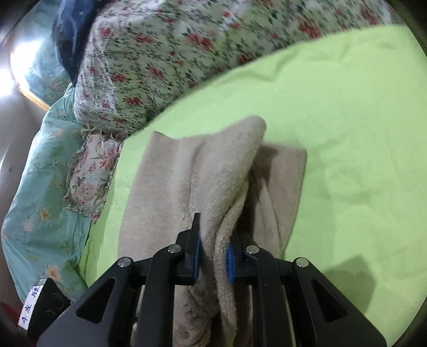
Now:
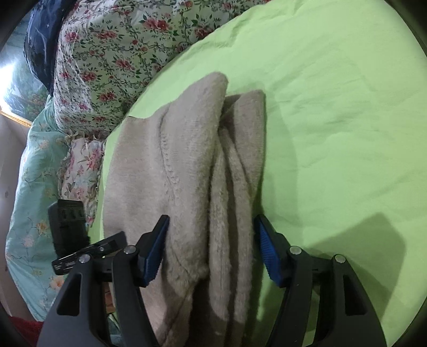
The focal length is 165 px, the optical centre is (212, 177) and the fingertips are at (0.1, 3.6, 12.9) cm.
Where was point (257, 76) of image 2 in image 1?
[299, 129]
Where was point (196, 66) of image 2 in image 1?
[234, 95]
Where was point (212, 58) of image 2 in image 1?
[252, 90]
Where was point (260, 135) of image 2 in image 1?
[296, 194]
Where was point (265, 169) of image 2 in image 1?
[295, 225]
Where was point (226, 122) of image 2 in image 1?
[264, 172]
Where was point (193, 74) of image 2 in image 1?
[229, 102]
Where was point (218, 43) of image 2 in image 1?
[260, 75]
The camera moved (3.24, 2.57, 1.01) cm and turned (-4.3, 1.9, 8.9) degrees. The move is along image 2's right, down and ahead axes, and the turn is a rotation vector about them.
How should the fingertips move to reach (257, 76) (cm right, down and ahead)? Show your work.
Same point in image 1: (299, 129)
Lens distortion: too large to triangulate
Depth by eye ≈ 13.7 cm
Right of the camera ≈ 4.4 cm
Down from the camera ≈ -10.0 cm
Offset = (right, down, depth) − fingertips = (4.4, -10.0, 13.7) − (0.1, 3.6, 12.9) = (4.3, -13.6, 0.8) cm
Between the fingers? no
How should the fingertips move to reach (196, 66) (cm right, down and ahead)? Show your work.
Same point in image 1: (234, 95)
Lens distortion: too large to triangulate
Depth by eye ≈ 22.0 cm
Right of the camera ≈ -2.6 cm
Down from the camera ≈ -17.7 cm
Offset = (right, down, depth) − fingertips = (-2.6, -17.7, 22.0) − (0.1, 3.6, 12.9) = (-2.7, -21.3, 9.1) cm
Between the fingers? no
